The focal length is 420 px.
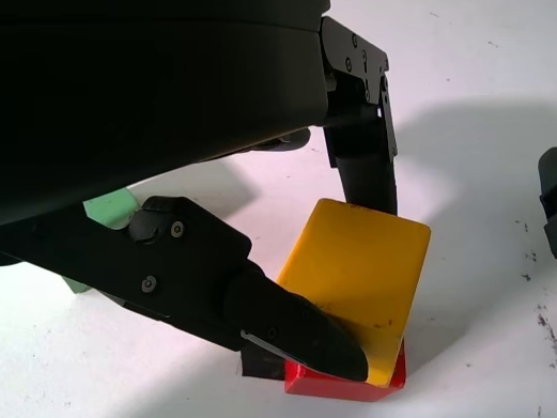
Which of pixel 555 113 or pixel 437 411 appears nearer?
pixel 437 411

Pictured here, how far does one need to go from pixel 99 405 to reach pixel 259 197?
0.490ft

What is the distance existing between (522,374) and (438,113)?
20.5 centimetres

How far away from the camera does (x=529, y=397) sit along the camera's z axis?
234mm

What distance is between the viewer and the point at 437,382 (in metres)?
0.232

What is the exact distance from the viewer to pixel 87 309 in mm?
232

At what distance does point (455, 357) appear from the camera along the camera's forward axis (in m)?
0.241

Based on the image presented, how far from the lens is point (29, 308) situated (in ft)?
0.749

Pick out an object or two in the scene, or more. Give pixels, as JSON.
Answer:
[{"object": "yellow block", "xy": [357, 284]}]

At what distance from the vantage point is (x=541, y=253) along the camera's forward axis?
287mm

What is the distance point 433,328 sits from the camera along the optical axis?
249 mm

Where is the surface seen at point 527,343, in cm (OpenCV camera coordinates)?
(15.3, 8.3, 25.0)

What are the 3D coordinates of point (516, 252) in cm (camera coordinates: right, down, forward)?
(16.6, 3.0, 28.5)

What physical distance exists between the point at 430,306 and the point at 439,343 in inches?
0.90

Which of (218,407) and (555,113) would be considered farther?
(555,113)

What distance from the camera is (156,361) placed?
8.70 inches

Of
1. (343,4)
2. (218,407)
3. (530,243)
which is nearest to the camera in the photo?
(218,407)

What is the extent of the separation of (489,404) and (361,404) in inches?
2.93
